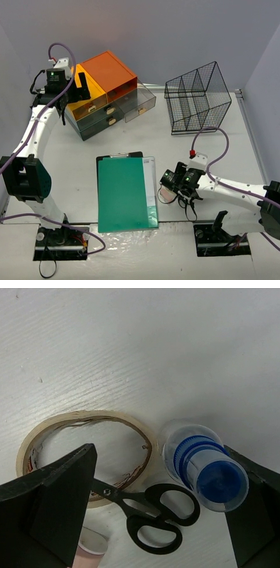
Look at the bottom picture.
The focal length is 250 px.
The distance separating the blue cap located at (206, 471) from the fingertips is 7.0 centimeters.
